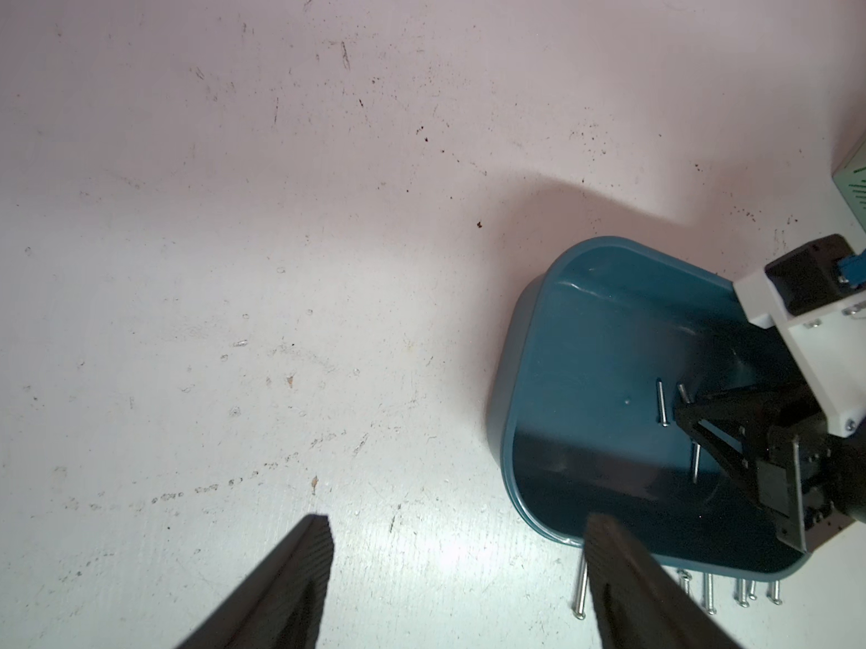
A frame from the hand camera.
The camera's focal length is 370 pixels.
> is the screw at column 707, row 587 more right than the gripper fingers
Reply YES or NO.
YES
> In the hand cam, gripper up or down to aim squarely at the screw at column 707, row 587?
Down
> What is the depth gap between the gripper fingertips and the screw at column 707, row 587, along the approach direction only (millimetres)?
119 millimeters
